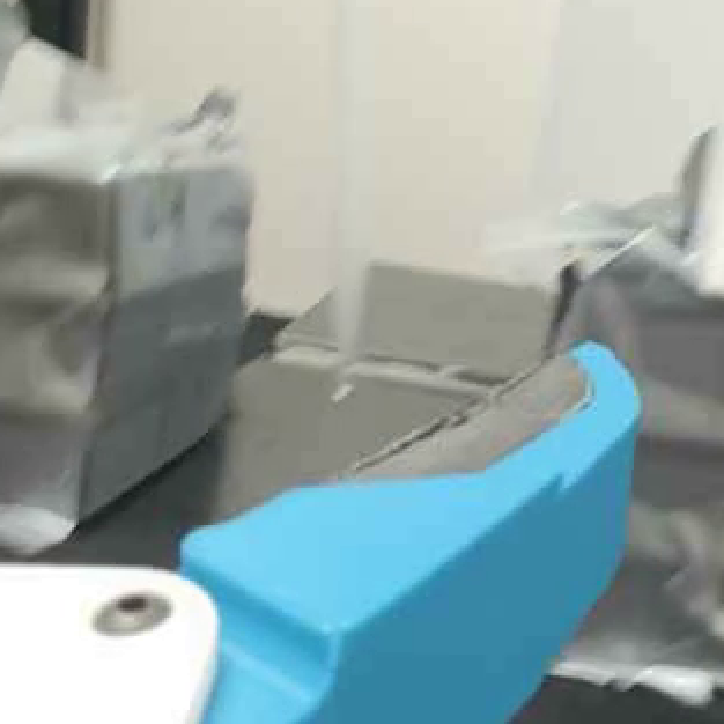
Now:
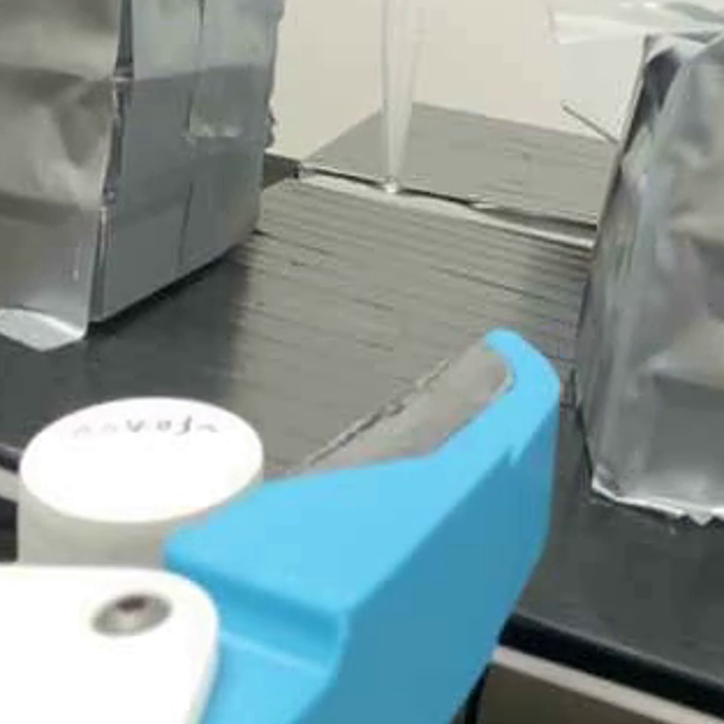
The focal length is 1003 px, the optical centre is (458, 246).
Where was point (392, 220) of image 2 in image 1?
[356, 390]
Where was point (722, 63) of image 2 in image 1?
[615, 280]
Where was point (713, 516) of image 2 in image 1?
[635, 682]
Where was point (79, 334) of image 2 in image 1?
[67, 532]
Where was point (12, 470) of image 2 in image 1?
hidden
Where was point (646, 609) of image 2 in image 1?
out of view
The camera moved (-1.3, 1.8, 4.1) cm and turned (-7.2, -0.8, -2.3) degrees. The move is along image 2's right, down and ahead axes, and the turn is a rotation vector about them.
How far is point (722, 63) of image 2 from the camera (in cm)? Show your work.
Same point in image 1: (615, 280)
Lens distortion: small
Corrected for the turn = (615, 280) rotated by (7.2, 0.8, 2.3) degrees = (631, 160)
Disparity in y = 160 - 63 = 97 px
Pixels from centre = 160 - 246 = -86 px
Depth = (focal length · move down - pixels from centre · move ahead) / disparity = (1003 · 1.8 - (-86) · 4.1) / 97 = (1805.4 - (-352.6)) / 97 = 2158 / 97 = 22.2 cm
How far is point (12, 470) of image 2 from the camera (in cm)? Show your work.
Same point in image 1: hidden, so can't triangulate
Estimated depth ≈ 22.6 cm
